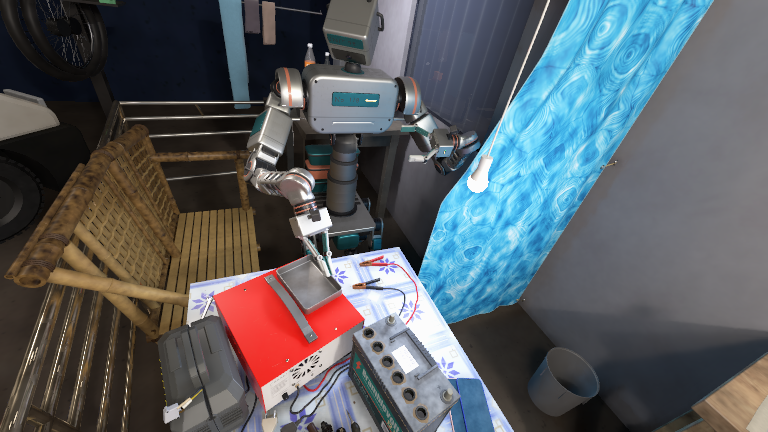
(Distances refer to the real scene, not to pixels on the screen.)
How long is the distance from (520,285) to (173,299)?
176.8 cm

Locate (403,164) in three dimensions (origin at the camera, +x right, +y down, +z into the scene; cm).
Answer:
(15.5, -41.0, 238.3)

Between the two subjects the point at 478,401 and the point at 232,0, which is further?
the point at 232,0

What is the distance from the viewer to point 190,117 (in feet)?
6.856

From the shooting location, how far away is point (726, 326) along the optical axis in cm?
115.2

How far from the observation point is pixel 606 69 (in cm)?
104.5

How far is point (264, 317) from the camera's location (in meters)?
0.770

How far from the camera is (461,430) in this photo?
0.753 m

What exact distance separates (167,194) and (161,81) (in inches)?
125.46

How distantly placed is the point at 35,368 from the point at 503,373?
1828mm

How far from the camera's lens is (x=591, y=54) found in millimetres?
985

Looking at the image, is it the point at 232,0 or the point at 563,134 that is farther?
the point at 232,0

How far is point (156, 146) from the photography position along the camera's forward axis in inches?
120.06

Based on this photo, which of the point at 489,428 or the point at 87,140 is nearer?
the point at 489,428

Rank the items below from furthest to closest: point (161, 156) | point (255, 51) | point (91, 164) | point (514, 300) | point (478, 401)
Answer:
point (255, 51)
point (514, 300)
point (161, 156)
point (91, 164)
point (478, 401)

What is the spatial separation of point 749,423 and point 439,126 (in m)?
1.663

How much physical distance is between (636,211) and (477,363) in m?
1.106

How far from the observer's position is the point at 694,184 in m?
1.188

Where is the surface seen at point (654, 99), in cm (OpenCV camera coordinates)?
(114.8, -49.4, 127.1)

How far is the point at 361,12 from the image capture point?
3.515ft

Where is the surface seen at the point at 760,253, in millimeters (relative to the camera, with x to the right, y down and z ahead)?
(1322, 132, 1052)

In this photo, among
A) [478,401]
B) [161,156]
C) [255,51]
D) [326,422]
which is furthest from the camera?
[255,51]

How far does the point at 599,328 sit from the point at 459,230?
1.030 metres
